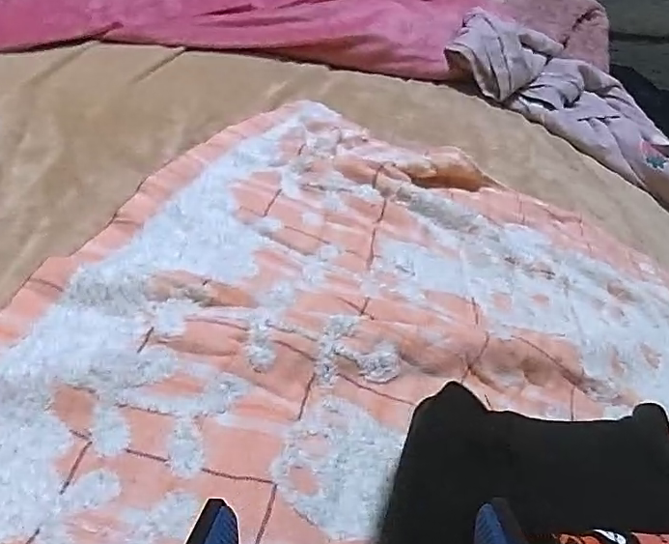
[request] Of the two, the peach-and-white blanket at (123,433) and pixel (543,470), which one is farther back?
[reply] pixel (543,470)
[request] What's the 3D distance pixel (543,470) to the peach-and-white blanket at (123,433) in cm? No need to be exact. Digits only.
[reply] 20
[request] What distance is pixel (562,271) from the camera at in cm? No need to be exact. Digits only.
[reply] 49
